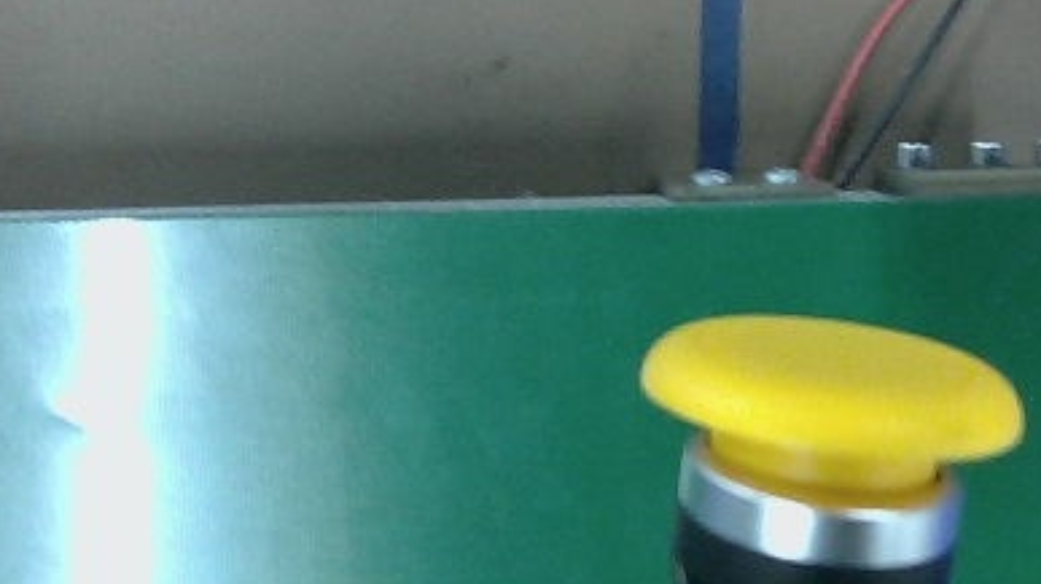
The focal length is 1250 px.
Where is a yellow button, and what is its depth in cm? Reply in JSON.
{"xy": [819, 410], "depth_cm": 13.4}
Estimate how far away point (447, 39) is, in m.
0.31
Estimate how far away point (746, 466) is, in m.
0.14
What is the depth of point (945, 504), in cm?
13.6
